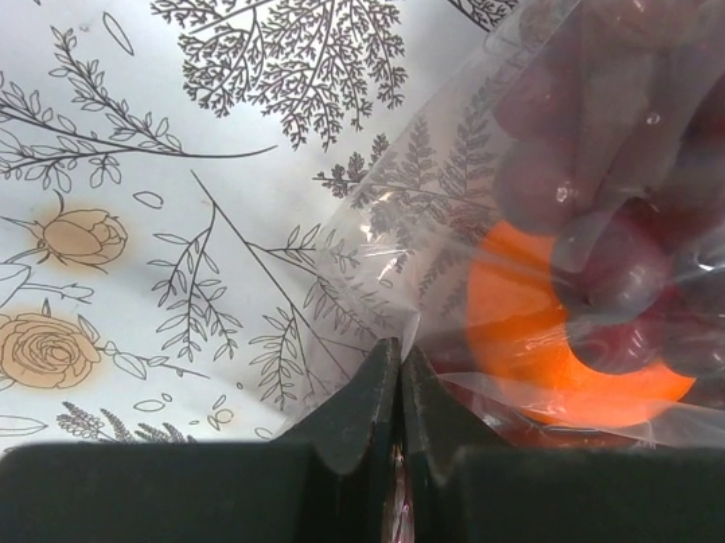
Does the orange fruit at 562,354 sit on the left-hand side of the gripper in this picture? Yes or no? No.
